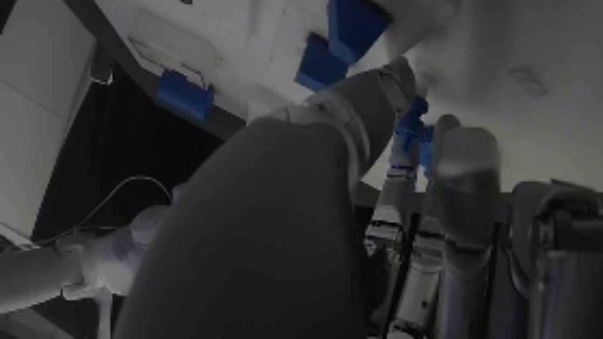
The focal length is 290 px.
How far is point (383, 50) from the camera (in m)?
0.118
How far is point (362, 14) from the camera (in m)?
0.094
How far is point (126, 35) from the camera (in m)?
0.256
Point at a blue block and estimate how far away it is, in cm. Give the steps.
Position in the image: (355, 22)
Edge pixels: (329, 12), (373, 43)
Span in pixels = √((373 - 329)² + (43 - 12)²) = 54 px
Real span ≈ 1.7 cm
Distance = focal length · real span / span in pixels = 290 · 1.7 / 54 = 9.1 cm
